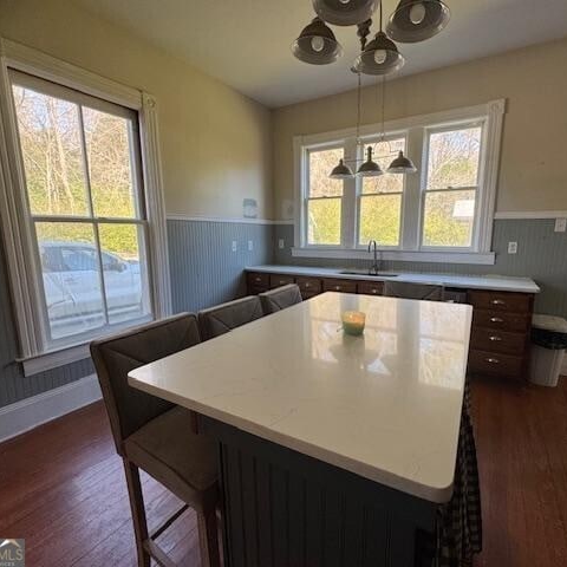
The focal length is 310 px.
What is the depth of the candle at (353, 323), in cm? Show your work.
Endpoints: (353, 310), (353, 336)
Physical size ≈ 10.6 cm
Size in the image = 336 - 310 = 26 px
Distance = focal length · physical size / size in the image = 310 · 10.6 / 26 = 126.4 cm
